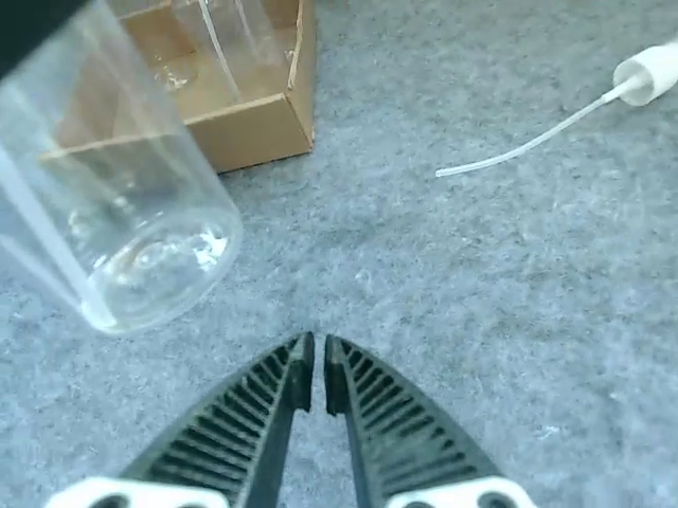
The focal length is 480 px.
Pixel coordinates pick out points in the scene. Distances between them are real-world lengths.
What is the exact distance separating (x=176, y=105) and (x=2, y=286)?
162 millimetres

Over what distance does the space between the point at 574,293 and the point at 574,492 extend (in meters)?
0.072

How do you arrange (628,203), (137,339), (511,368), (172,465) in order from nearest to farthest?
(172,465)
(511,368)
(628,203)
(137,339)

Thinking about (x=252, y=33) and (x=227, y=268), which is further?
(x=252, y=33)

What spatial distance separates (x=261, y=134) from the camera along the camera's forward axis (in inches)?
10.28

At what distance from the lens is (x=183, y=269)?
0.250 metres

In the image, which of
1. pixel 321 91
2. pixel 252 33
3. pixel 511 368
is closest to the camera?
pixel 511 368

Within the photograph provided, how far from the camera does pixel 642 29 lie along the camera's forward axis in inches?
10.10

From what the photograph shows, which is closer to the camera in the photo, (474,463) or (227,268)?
(474,463)

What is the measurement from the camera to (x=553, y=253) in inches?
7.88

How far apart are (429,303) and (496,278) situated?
30mm

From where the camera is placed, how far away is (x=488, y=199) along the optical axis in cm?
22.5

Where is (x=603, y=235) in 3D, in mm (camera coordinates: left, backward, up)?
(-104, -199, 8)

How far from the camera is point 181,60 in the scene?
0.370 m

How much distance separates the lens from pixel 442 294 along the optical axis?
0.204 meters

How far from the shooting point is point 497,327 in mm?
190

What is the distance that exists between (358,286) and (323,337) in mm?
28

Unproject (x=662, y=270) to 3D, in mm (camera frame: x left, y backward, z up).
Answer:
(-120, -184, -6)

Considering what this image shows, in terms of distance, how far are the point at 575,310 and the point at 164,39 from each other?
0.341 meters

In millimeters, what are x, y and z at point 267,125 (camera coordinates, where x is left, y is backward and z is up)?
(45, -255, 69)

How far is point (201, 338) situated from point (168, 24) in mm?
253

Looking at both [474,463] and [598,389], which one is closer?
[474,463]

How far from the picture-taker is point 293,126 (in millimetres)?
257
